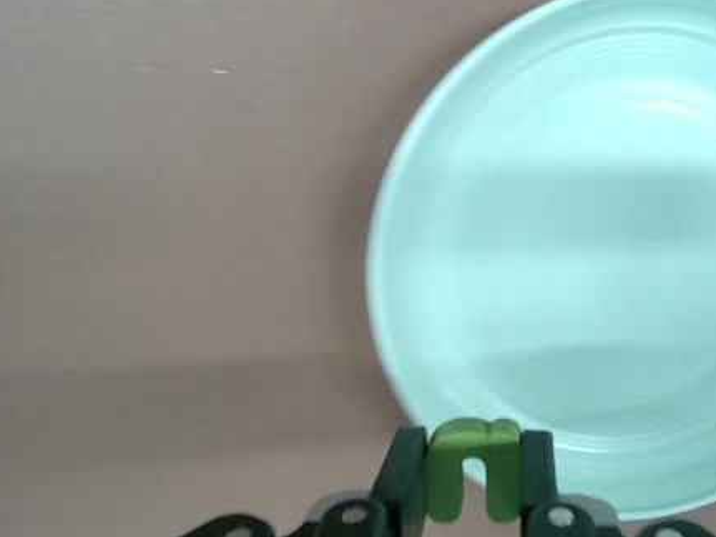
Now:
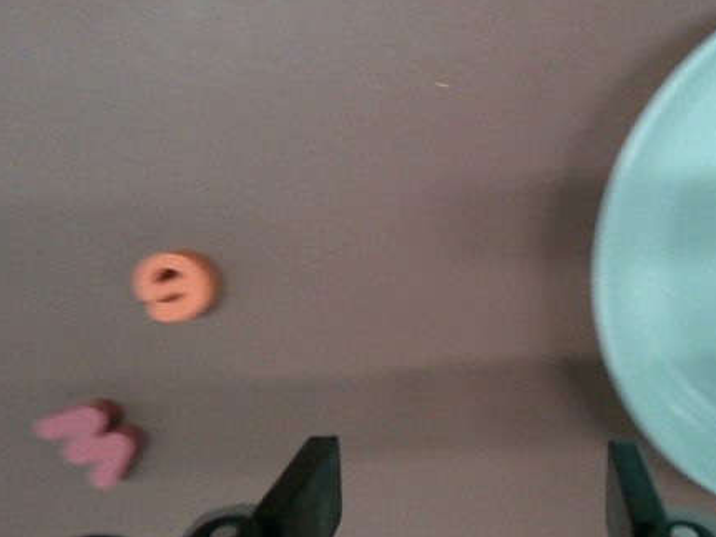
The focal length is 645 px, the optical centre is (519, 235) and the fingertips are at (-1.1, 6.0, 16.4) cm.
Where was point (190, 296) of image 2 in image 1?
out of view
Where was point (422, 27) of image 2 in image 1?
[196, 8]
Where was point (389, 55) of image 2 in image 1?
[159, 36]
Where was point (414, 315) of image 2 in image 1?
[192, 309]
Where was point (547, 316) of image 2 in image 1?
[336, 313]
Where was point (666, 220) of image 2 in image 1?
[454, 217]
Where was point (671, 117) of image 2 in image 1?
[451, 113]
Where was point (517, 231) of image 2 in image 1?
[302, 224]
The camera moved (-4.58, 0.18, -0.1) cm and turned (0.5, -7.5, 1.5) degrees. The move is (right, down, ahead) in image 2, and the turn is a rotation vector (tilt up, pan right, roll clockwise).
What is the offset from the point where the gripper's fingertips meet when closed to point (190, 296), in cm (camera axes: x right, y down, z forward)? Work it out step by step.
In image 1: out of view, so can't triangulate
Estimated depth ≈ 23.4 cm
Right of the camera = (x - centre x) · depth / focal length = (190 - 519) · 23.4 / 645 = -11.9 cm
Down from the camera = (y - centre y) · depth / focal length = (296 - 235) · 23.4 / 645 = 2.2 cm
From the fingertips = (right, down, depth) - fingertips = (-11.9, 2.2, 23.4) - (-1.1, 6.0, 16.4) = (-10.8, -3.8, 7.0) cm
Between the fingers? no
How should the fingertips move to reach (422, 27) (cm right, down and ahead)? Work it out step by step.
In image 1: (196, 8)
Lens distortion: small
Without the rotation = (196, 8) rotated by (-0.5, 7.5, -1.5) degrees = (291, 33)
Shift in x = 291 - 422 = -131 px
Pixels from centre = 291 - 519 = -228 px
Depth = (focal length · move right - pixels from centre · move ahead) / shift = (645 · (-4.58) - (-228) · (-0.1)) / (-131) = (-2954.1 - 22.8) / (-131) = -2976.9 / (-131) = 22.7 cm
Right of the camera = (x - centre x) · depth / focal length = (422 - 519) · 22.7 / 645 = -3.4 cm
Down from the camera = (y - centre y) · depth / focal length = (27 - 235) · 22.7 / 645 = -7.3 cm
From the fingertips = (right, down, depth) - fingertips = (-3.4, -7.3, 22.7) - (-1.1, 6.0, 16.4) = (-2.3, -13.3, 6.3) cm
Between the fingers? no
